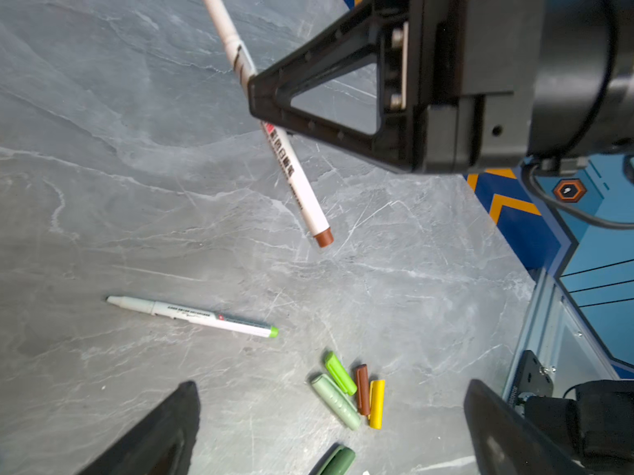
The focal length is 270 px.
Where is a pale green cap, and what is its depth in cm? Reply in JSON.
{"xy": [335, 402], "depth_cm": 25.5}
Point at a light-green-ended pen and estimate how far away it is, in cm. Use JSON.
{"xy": [193, 315], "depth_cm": 21.8}
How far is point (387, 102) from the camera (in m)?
0.111
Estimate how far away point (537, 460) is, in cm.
6.7
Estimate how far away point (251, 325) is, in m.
0.238
